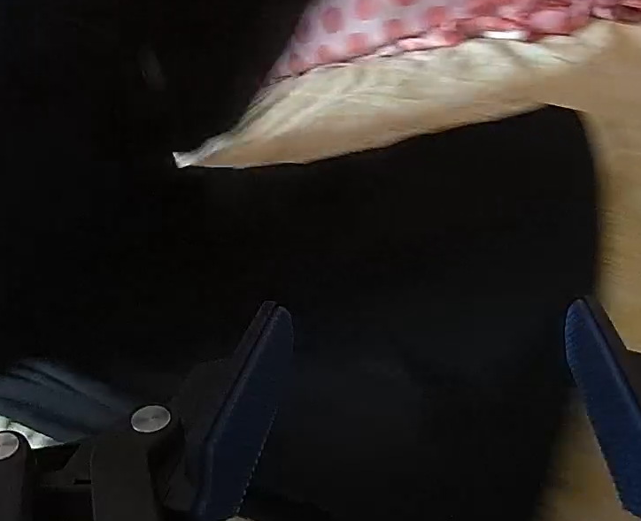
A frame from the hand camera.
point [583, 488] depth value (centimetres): 12.2
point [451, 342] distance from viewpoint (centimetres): 18.0
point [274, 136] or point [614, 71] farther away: point [274, 136]
